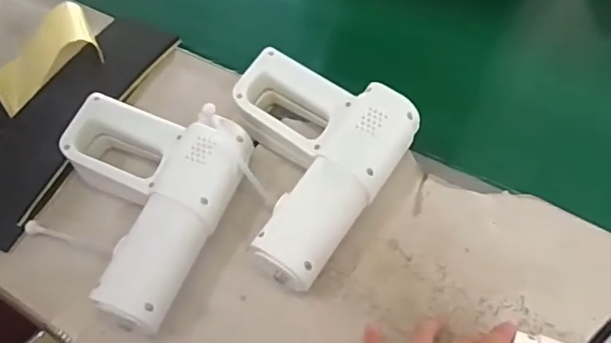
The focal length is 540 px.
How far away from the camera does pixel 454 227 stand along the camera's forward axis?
0.525 meters

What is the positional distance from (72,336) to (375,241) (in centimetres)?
28.8

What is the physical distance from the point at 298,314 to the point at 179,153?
190 millimetres

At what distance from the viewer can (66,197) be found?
0.577 meters

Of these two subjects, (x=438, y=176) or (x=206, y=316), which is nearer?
(x=206, y=316)

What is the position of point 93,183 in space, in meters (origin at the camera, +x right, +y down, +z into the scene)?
(-0.229, 0.012, 0.589)

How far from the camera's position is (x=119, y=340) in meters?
0.480

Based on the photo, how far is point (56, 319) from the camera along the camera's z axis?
499 millimetres

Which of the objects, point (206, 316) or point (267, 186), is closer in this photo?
point (206, 316)

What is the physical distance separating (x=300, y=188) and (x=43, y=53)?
0.357 meters

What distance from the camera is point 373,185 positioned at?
1.687 ft

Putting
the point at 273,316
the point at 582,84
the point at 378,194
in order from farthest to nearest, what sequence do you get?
the point at 582,84
the point at 378,194
the point at 273,316

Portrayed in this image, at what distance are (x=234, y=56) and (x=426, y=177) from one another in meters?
0.374

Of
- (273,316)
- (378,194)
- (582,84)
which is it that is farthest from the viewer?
(582,84)

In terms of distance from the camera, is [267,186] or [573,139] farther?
[573,139]

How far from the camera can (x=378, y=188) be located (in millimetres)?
525

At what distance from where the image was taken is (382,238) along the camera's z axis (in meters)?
0.523

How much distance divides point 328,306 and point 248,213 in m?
0.126

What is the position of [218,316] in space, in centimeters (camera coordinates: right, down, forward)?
(-7.9, 13.1, 49.4)

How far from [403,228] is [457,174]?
8.4 cm

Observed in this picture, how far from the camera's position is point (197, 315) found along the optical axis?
1.627 ft

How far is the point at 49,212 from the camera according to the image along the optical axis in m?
0.564

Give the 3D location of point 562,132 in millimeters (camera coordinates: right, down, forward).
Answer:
(416, -63, 882)
